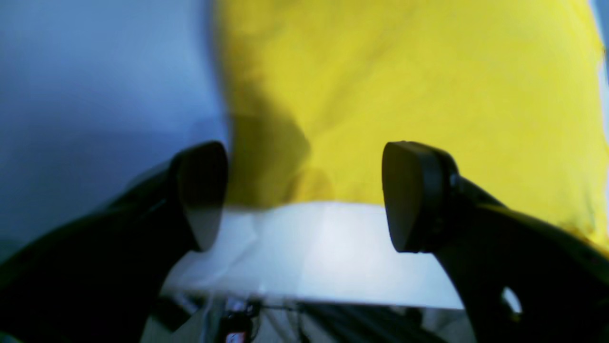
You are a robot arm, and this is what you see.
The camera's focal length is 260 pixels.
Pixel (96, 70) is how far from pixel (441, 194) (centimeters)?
12.0 cm
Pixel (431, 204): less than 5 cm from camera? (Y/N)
N
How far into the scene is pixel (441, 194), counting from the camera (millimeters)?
70 mm
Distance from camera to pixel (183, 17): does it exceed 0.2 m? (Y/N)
N
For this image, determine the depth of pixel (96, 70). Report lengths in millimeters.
90 mm
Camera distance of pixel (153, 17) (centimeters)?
9.7 cm
